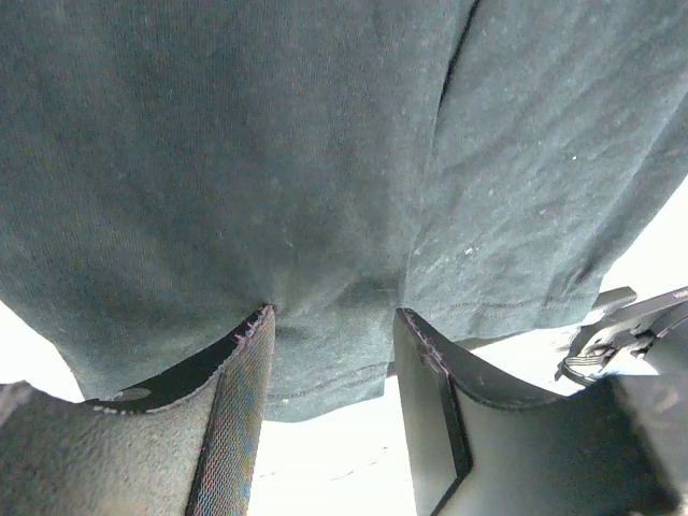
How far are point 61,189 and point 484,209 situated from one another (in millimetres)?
132

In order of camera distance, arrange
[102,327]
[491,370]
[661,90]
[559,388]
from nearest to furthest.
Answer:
1. [491,370]
2. [102,327]
3. [661,90]
4. [559,388]

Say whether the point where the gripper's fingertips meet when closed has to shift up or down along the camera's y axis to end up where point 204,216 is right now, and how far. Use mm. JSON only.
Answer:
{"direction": "up", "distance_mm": 30}

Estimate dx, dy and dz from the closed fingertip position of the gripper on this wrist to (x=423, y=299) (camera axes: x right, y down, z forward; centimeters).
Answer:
(3.7, -0.1, 3.4)

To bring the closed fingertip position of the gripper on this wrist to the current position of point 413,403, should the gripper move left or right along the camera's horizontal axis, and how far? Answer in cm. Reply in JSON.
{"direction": "right", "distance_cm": 2.1}

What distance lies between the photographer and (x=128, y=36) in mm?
82

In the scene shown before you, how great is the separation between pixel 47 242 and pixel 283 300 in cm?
7.2

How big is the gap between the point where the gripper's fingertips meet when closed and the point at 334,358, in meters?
0.039

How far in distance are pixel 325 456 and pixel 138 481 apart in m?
0.224

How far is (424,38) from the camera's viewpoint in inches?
4.04

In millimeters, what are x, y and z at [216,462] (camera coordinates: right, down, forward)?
(-24, 39, 80)

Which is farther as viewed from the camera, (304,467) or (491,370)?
(304,467)

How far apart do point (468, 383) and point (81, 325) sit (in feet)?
0.355

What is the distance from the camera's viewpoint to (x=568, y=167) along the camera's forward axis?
0.532 feet

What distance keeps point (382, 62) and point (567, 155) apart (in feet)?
0.300

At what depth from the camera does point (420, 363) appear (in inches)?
3.96

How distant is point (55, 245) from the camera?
0.103m

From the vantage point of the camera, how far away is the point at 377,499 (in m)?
0.362

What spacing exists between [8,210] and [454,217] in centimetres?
13.0

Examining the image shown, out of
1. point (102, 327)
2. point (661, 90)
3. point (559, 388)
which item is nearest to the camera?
point (102, 327)

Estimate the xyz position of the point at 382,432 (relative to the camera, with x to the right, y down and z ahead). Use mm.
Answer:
(23, 109, 265)

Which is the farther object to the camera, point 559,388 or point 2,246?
point 559,388

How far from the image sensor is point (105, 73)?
0.277 feet

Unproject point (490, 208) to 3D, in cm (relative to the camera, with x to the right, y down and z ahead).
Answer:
(5.5, -2.0, 15.8)

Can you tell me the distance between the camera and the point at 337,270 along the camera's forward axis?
0.146 metres

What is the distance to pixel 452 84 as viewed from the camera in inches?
4.55

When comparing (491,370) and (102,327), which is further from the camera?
(102,327)
